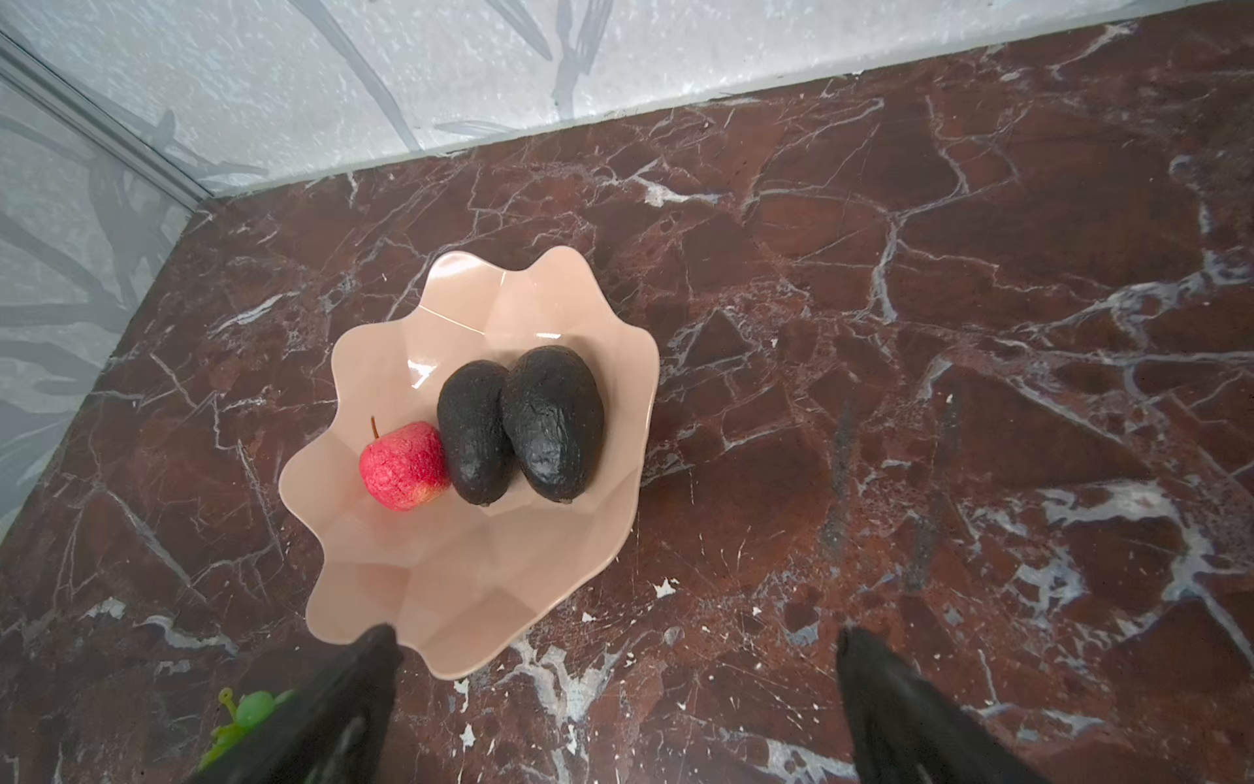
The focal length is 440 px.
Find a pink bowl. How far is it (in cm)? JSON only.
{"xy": [450, 570], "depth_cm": 28.0}
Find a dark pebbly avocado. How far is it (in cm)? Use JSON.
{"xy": [550, 398], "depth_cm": 25.3}
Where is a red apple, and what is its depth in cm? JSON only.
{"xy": [402, 458], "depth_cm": 27.6}
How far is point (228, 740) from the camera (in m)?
0.257
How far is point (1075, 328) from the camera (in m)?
0.252
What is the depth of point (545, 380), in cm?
25.8
